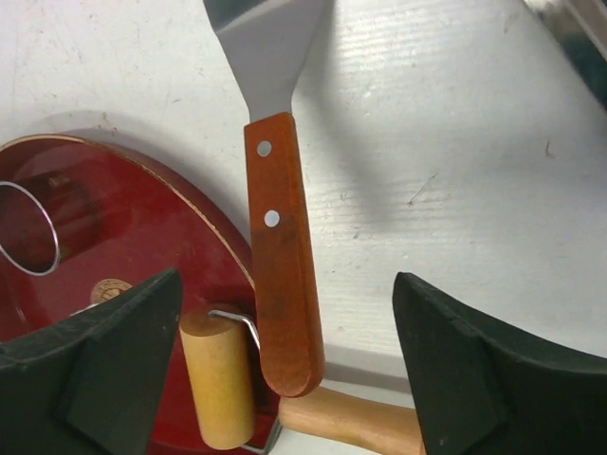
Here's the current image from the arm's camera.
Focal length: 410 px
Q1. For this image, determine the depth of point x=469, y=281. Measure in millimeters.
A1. 222 millimeters

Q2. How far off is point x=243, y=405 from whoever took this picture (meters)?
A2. 0.277 meters

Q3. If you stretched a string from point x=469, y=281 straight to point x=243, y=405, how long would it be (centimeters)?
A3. 16.8 centimeters

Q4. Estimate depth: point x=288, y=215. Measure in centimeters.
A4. 16.1 centimeters

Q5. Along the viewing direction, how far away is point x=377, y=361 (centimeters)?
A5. 26.3 centimeters

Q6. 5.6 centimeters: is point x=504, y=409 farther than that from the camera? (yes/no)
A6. Yes

